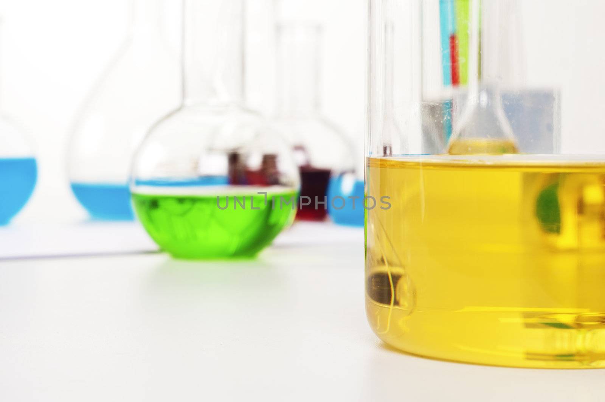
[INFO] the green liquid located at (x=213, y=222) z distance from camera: 570 millimetres
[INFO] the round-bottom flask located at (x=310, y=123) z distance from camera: 765 millimetres
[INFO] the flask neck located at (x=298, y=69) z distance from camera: 761 millimetres
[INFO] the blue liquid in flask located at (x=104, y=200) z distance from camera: 749 millimetres
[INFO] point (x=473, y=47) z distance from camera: 421 millimetres
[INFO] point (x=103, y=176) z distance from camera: 737 millimetres
